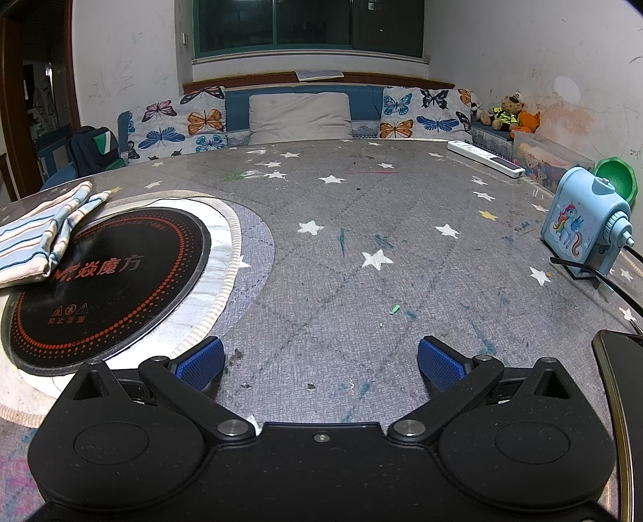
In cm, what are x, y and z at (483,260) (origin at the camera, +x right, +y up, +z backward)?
(12.4, 0.6, -20.7)

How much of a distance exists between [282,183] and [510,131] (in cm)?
175.7

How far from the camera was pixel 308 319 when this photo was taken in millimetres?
162

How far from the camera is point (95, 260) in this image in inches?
8.06

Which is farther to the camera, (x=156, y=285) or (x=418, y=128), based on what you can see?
(x=418, y=128)

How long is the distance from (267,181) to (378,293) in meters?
0.211

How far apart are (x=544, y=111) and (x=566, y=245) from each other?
170.3 cm

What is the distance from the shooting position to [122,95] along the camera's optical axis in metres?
1.420

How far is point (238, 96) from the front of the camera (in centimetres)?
151.1

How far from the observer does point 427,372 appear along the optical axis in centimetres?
12.0

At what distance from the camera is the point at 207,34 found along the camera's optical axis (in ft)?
5.861

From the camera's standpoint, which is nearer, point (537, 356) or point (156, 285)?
point (537, 356)

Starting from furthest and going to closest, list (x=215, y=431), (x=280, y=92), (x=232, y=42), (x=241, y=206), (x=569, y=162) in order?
(x=232, y=42), (x=280, y=92), (x=569, y=162), (x=241, y=206), (x=215, y=431)

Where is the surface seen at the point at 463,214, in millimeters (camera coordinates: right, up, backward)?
(139, 53, -268)

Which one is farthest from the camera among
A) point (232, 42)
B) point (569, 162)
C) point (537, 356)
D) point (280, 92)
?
point (232, 42)

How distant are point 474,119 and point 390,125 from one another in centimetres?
58.7

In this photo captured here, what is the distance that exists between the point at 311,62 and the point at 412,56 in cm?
98.2

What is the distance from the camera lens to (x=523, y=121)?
1.324 m

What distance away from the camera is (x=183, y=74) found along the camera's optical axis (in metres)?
1.609

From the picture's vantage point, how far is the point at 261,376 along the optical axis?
131mm

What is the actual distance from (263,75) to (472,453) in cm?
215.6

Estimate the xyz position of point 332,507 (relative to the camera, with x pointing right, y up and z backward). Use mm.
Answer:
(2, -37, -36)

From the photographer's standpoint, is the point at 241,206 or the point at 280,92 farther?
the point at 280,92
